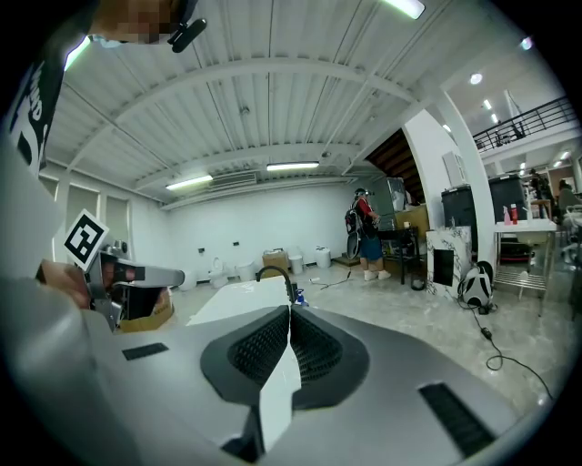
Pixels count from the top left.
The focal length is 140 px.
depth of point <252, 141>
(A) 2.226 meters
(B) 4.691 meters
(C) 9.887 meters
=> (A)
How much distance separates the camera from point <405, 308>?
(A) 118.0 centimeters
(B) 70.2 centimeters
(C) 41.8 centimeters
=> (A)
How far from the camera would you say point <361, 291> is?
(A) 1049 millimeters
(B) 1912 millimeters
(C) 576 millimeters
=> (B)
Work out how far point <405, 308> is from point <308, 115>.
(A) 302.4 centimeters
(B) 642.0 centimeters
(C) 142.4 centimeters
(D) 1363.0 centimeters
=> (A)
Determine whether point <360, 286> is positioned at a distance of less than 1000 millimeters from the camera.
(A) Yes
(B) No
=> (B)
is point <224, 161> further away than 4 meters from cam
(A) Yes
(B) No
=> (B)
